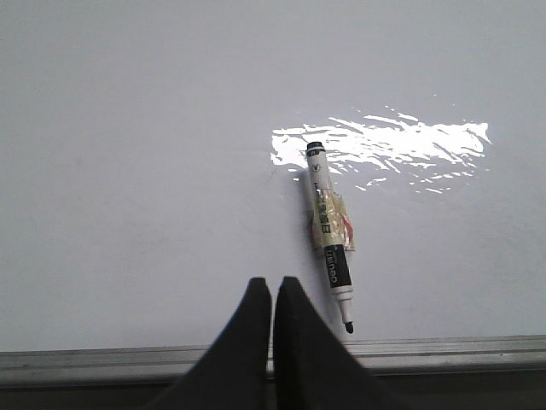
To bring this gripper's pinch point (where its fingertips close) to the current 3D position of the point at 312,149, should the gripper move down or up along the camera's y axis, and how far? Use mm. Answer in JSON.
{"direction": "up", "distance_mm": 61}

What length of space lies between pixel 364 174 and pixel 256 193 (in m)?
0.089

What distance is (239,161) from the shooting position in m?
0.336

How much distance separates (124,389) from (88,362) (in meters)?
0.029

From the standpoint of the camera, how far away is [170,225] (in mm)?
311

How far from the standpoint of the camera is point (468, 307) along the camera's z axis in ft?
0.998

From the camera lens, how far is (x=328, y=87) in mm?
370

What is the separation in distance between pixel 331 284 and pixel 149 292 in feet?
0.411

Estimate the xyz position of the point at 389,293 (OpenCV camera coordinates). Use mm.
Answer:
(83, 76, 304)

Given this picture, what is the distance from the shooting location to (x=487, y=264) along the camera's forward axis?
31.8cm

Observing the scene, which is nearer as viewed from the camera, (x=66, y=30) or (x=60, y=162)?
(x=60, y=162)

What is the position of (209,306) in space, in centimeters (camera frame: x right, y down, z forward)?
(-4.4, 8.2, 29.2)

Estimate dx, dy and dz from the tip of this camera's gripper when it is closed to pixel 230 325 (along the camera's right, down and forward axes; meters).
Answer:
(-0.008, -0.005, -0.030)

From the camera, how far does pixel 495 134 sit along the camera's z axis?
0.361 meters

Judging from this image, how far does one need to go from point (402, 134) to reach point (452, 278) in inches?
4.80

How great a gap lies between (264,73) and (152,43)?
0.103m

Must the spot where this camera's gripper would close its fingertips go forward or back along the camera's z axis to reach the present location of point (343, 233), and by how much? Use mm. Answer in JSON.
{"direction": "forward", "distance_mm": 184}

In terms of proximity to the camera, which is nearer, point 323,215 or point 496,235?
point 323,215

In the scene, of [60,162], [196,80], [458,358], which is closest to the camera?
[458,358]

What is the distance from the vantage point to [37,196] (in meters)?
0.313

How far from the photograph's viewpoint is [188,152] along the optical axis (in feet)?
1.103

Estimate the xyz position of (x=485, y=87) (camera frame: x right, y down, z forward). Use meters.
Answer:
(0.189, -0.090, 0.380)

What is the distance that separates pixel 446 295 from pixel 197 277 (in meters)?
0.180

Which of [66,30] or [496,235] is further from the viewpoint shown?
[66,30]

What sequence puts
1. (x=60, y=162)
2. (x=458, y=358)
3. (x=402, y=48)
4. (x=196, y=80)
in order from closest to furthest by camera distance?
(x=458, y=358)
(x=60, y=162)
(x=196, y=80)
(x=402, y=48)

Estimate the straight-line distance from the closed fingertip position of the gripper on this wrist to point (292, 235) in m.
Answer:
0.200

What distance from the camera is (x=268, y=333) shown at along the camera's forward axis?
8.6 centimetres
